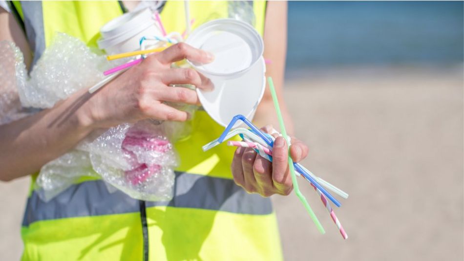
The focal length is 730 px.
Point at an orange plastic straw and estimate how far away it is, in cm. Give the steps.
Location: (134, 53)
Edges: (106, 58), (167, 47)
Span in pixels = sqrt((167 - 106)^2 + (58 - 47)^2) = 62 px
Actual span: about 7.8 cm
Depth = focal length * actual span / span in pixels = 730 * 7.8 / 62 = 91.8 cm
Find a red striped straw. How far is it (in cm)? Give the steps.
Location: (317, 189)
Edges: (229, 141), (347, 234)
Span in pixels = sqrt((347 - 229)^2 + (234 - 141)^2) = 150 px
Actual span: about 17.4 cm
Depth = focal length * actual span / span in pixels = 730 * 17.4 / 150 = 84.7 cm
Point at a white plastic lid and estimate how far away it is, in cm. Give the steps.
Location: (227, 46)
Edges: (185, 41), (263, 49)
Span in pixels = sqrt((263 - 185)^2 + (49 - 41)^2) = 78 px
Actual span: about 10.0 cm
Depth = focal length * actual span / span in pixels = 730 * 10.0 / 78 = 93.6 cm
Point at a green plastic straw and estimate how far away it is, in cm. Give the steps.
Location: (291, 160)
Edges: (267, 78), (320, 232)
Span in pixels = sqrt((320 - 267)^2 + (232 - 78)^2) = 163 px
Actual span: about 18.3 cm
Depth = focal length * actual span / span in pixels = 730 * 18.3 / 163 = 82.0 cm
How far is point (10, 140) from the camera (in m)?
0.966
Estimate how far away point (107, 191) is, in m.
0.966
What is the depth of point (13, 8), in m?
0.963
